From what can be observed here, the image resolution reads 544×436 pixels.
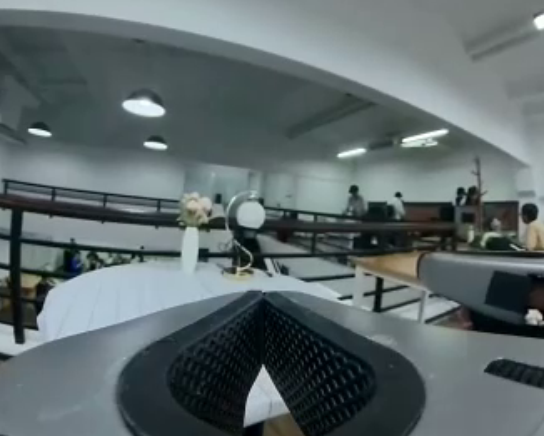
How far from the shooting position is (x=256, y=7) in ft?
4.713

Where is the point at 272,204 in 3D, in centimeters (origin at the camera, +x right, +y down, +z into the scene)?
(2.5, -31.9, 615.0)

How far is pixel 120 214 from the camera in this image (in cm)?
126.3

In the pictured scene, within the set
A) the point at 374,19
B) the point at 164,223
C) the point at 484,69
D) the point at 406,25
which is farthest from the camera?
the point at 484,69

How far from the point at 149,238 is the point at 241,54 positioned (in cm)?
525.5

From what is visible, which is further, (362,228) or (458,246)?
(458,246)

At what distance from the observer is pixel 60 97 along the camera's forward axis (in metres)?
3.851

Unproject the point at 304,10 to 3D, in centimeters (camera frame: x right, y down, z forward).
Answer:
(28.7, -164.2, 160.2)

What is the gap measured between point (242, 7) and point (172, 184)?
4798 mm

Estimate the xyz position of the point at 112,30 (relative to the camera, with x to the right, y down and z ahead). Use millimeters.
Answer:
(-1040, -1171, 1169)

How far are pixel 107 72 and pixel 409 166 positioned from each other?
682.5 centimetres

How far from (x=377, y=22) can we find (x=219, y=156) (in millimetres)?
4348

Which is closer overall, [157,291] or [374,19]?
[157,291]

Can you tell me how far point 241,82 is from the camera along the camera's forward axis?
12.625ft

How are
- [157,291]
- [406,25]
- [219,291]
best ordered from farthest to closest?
1. [406,25]
2. [219,291]
3. [157,291]

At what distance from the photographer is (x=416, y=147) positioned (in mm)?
5693

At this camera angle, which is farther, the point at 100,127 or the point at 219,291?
the point at 100,127

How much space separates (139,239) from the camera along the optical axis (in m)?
5.599

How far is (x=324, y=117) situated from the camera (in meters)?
5.007

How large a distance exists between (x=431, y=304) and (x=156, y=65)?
4.906 m

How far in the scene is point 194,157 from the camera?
5.373 m

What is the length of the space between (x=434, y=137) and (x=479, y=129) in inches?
103.56

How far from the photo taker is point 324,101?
4454 millimetres
